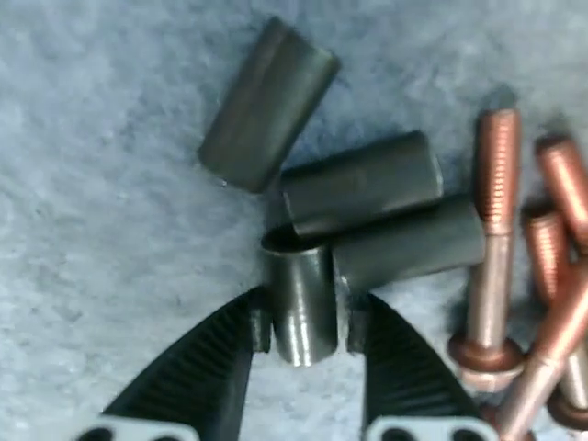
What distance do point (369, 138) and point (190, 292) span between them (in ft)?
0.207

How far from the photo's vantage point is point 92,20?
8.7 centimetres

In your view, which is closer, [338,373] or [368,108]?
[368,108]

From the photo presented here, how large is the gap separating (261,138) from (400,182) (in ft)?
0.100

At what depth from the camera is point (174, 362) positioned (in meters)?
0.090

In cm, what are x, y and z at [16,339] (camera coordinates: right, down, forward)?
(-8.6, 3.5, 12.2)

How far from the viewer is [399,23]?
3.34 inches

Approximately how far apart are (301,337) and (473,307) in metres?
0.048

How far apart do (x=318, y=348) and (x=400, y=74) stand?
0.067m

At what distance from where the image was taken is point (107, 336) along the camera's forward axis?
4.75 inches

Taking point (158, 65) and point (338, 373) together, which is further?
point (338, 373)

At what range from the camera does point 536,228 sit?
0.101 m

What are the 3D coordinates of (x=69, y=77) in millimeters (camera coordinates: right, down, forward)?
(-52, -32, 92)

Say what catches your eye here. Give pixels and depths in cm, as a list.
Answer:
- dark sleeve (301, 275): 9.5 cm

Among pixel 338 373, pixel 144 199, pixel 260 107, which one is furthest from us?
pixel 338 373

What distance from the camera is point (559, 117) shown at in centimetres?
9.1

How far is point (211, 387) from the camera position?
0.086 metres

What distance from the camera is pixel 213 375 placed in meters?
0.089
